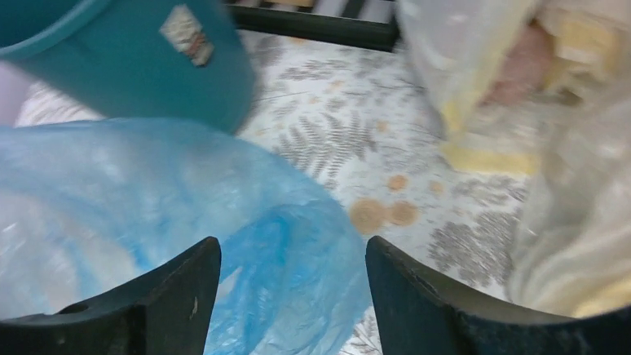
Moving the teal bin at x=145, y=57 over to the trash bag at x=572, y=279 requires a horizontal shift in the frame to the right.
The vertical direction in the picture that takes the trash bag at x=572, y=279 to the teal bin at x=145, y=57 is up.
